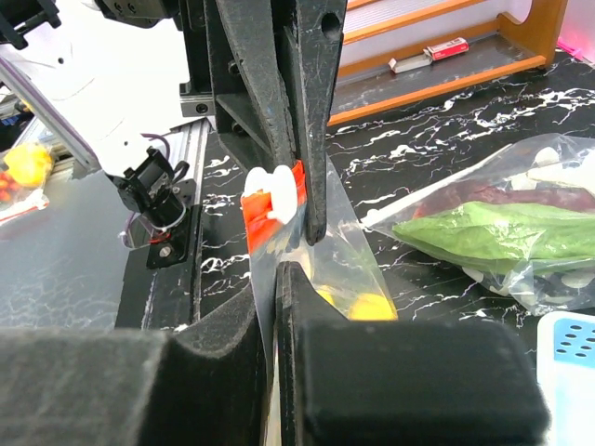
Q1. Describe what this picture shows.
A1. A black robot gripper holds the top of a clear plastic bag over a black marbled surface, with another clear bag holding something green, a light blue container and a wooden rack nearby.

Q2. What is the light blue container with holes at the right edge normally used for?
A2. Holding or storing things

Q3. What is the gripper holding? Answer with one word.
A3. Bag

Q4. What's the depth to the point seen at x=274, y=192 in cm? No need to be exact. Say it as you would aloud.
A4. twelve centimetres

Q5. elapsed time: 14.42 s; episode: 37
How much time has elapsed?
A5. 14.42 s

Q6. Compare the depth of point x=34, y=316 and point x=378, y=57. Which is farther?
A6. point x=378, y=57

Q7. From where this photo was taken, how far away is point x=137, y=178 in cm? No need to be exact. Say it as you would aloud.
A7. fifty-two centimetres

